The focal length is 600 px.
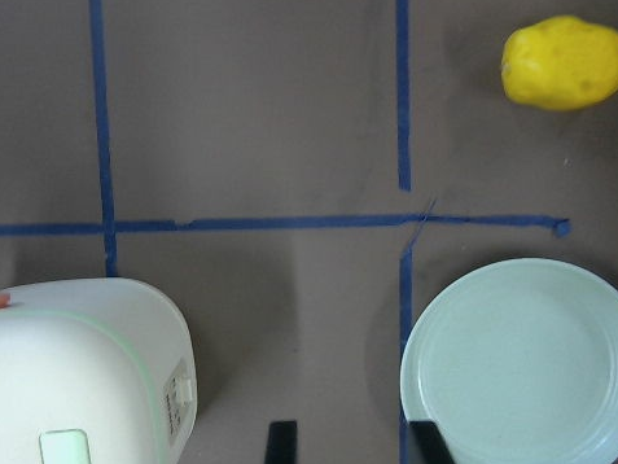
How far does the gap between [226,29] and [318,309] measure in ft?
0.780

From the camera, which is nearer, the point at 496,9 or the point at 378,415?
the point at 496,9

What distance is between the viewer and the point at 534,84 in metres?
0.429

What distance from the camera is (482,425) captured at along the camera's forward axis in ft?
1.635

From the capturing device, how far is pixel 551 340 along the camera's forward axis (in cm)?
48.8

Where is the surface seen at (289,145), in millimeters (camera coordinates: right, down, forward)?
(-16, -70, 485)

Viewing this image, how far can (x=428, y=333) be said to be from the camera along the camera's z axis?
0.482 m

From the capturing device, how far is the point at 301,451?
1.687ft

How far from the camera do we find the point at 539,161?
479mm

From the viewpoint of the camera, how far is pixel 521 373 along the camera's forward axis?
0.493 meters

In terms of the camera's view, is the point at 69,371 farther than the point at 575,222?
No

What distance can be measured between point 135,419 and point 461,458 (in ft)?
0.950

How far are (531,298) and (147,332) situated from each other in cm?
30.0

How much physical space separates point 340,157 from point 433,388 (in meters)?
0.205

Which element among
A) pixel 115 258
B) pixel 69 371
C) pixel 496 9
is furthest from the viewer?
pixel 115 258

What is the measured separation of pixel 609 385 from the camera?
19.28 inches

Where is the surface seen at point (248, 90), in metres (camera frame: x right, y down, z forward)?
(-0.049, -0.114, 0.481)

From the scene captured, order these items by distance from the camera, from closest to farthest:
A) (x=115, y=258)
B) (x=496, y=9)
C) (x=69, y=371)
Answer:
(x=69, y=371), (x=496, y=9), (x=115, y=258)

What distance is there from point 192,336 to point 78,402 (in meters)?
0.183

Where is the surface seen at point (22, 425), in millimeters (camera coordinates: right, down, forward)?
(-155, 105, 324)

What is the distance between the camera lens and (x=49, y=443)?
0.324 meters

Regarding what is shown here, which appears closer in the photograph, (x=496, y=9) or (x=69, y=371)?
(x=69, y=371)

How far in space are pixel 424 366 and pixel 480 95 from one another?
0.729 feet
